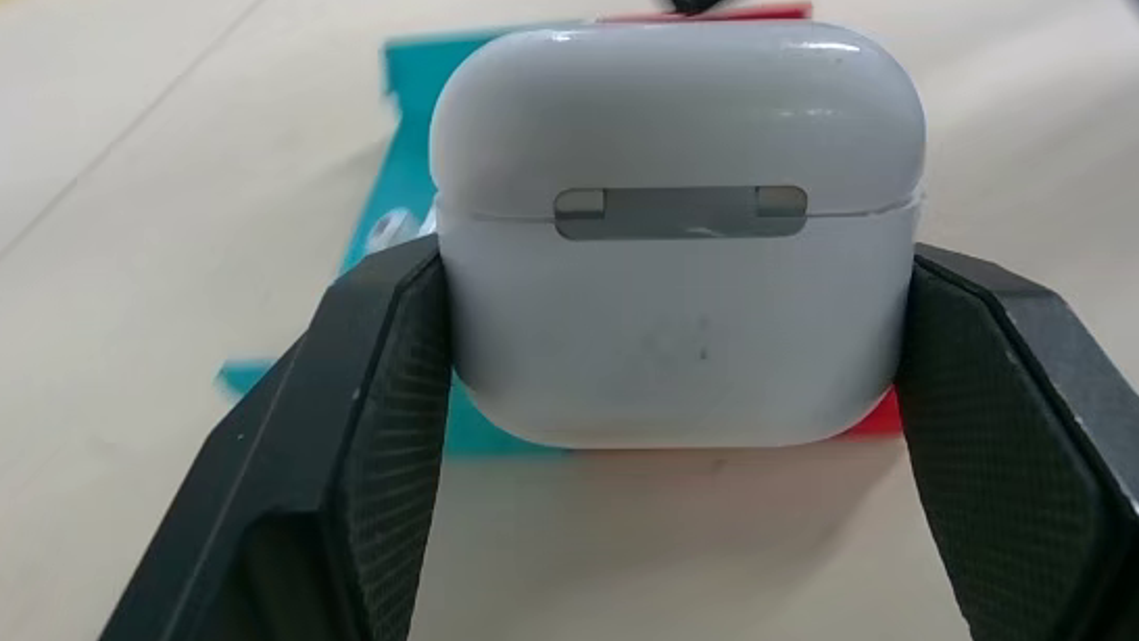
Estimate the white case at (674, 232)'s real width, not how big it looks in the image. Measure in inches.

Approx. 2.0 inches.

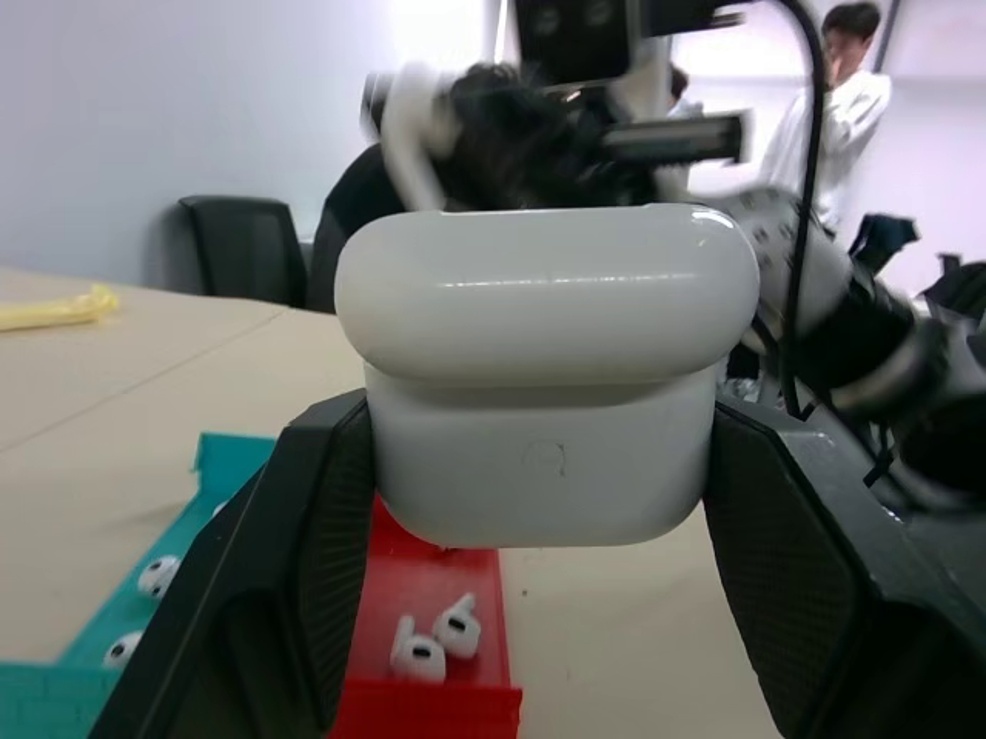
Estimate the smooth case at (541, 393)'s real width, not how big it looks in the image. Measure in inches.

Approx. 1.9 inches.

